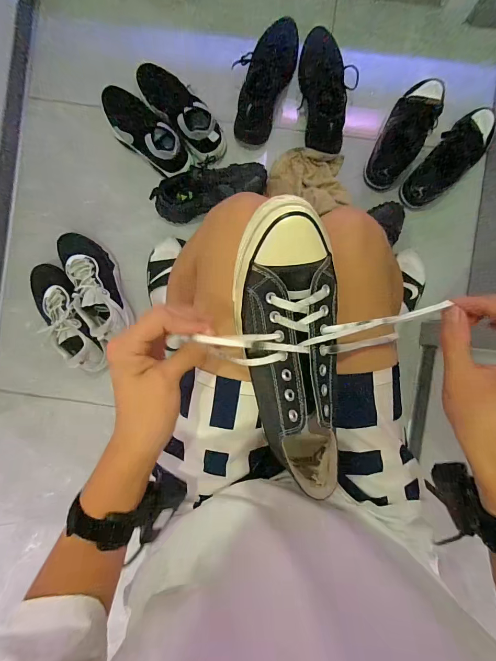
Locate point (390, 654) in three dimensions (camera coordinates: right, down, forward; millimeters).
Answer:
(96, 218, 215)

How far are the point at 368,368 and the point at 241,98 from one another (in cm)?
79.3

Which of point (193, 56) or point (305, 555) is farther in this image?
point (193, 56)

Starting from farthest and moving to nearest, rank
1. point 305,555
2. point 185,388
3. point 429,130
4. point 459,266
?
point 459,266
point 429,130
point 185,388
point 305,555

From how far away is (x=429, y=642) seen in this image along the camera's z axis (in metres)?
0.228

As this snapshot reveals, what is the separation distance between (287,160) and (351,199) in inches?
8.04

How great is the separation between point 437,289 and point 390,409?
0.655 meters

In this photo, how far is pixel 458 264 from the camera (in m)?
0.875

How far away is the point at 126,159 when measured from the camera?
2.781 feet

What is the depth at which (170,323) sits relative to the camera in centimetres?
28.3

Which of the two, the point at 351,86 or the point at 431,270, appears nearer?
the point at 351,86

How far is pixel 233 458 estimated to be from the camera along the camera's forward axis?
39.8 centimetres

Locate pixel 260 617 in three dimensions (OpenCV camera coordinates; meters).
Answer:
(0.009, 0.221, 0.247)

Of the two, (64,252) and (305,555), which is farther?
(64,252)

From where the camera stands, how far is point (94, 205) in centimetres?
85.6

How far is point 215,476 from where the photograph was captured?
403 mm

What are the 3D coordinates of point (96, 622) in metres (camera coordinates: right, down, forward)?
(-0.144, 0.276, 0.302)

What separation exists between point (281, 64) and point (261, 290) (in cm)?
80.4

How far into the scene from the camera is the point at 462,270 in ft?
2.863

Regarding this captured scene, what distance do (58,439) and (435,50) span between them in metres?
1.510

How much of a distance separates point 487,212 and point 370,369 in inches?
28.78

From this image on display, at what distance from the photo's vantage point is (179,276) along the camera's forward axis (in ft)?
1.492

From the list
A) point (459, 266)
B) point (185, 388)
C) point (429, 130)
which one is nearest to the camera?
point (185, 388)
